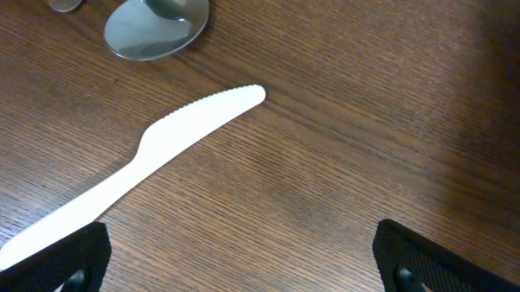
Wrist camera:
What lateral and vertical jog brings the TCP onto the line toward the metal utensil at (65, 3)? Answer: left 10.7 centimetres and up 7.1 centimetres
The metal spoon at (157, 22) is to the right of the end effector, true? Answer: nope
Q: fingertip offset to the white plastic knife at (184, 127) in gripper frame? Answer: left 3.3 centimetres, up 0.7 centimetres and forward 7.6 centimetres
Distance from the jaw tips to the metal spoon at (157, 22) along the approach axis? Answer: 9.1 centimetres
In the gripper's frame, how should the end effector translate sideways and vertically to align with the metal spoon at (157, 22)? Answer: left 4.6 centimetres and up 6.1 centimetres
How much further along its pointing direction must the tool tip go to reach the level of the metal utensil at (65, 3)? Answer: 11.5 centimetres
